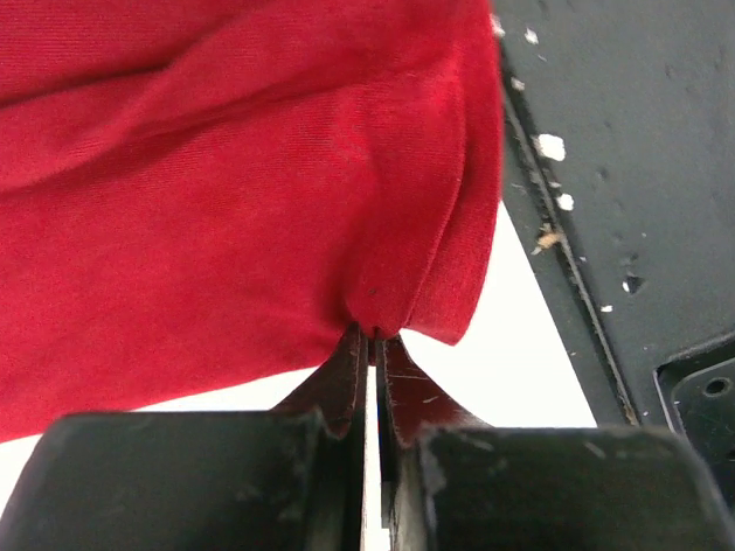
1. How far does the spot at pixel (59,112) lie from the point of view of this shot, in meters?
The spot at pixel (59,112) sits about 0.125m away.
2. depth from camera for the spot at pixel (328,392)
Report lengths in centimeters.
Roughly 8.8cm.
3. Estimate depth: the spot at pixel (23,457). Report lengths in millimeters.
192mm from the camera.
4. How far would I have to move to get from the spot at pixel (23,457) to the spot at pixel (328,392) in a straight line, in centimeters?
Around 18.1cm.
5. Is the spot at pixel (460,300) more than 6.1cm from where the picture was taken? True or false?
true
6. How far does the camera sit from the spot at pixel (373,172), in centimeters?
The spot at pixel (373,172) sits about 13.6cm away.
